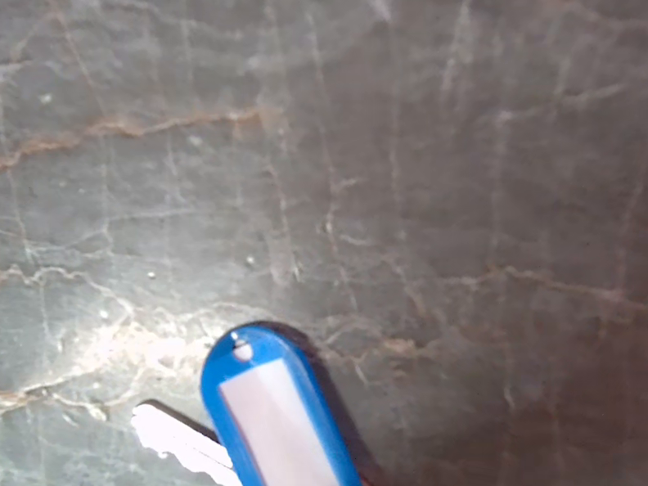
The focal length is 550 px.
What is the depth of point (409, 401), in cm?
10.1
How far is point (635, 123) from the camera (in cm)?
8.2
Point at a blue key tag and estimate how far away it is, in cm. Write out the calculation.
Pixel: (265, 402)
Edges: (237, 474), (338, 428)
Span in the image = √((338 - 237)² + (474 - 428)²) = 111 px
Actual span ≈ 2.2 cm
Distance = focal length · actual span / span in the image = 550 · 2.2 / 111 = 10.9 cm
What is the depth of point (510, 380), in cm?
9.7
